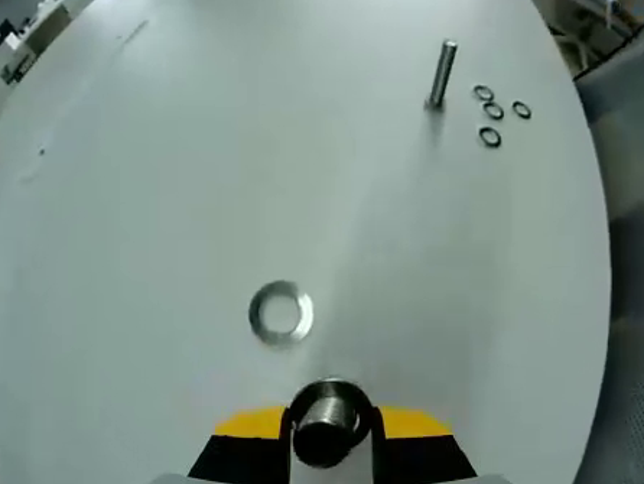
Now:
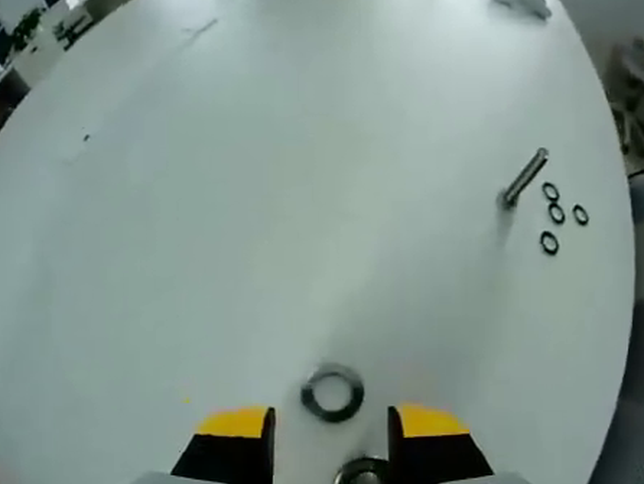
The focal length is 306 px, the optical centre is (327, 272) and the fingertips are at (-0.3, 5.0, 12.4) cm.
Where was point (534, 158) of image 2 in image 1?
[443, 52]
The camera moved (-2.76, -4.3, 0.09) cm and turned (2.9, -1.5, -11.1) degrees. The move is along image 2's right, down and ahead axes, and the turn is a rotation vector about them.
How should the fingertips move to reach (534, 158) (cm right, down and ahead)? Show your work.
Match in image 1: (443, 52)
Lens distortion: too large to triangulate
Depth ≈ 14.8 cm
Right of the camera ≈ 12.9 cm
Down from the camera ≈ -7.1 cm
From the fingertips = (right, down, depth) − fingertips = (12.9, -7.1, 14.8) − (-0.3, 5.0, 12.4) = (13.2, -12.1, 2.4) cm
Is that point where the fingertips would close? no
